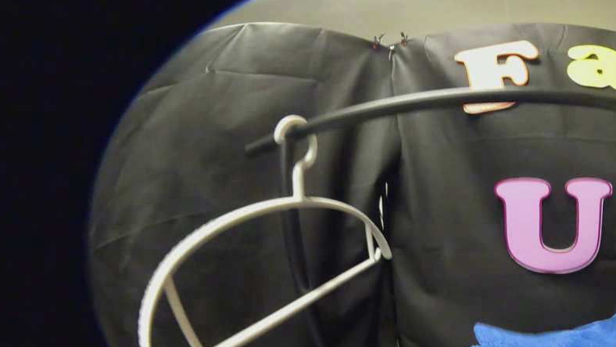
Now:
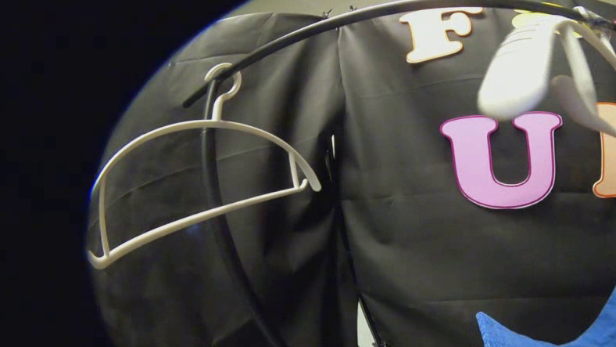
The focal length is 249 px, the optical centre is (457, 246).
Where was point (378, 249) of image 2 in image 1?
[423, 298]
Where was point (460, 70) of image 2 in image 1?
[518, 128]
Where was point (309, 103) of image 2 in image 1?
[366, 145]
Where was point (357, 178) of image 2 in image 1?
[409, 228]
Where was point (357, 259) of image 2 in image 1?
[400, 304]
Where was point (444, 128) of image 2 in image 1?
[498, 189]
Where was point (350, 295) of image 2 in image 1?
[389, 337]
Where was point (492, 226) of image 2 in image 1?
[535, 288]
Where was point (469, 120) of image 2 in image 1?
[523, 183]
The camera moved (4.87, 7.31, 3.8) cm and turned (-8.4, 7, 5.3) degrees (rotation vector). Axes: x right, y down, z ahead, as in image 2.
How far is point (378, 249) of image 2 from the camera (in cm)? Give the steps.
Same point in image 1: (423, 298)
Lens distortion: too large to triangulate
Estimated depth: about 72.1 cm
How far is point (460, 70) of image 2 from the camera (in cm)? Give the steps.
Same point in image 1: (518, 128)
Lens distortion: too large to triangulate
Estimated depth: about 51.7 cm
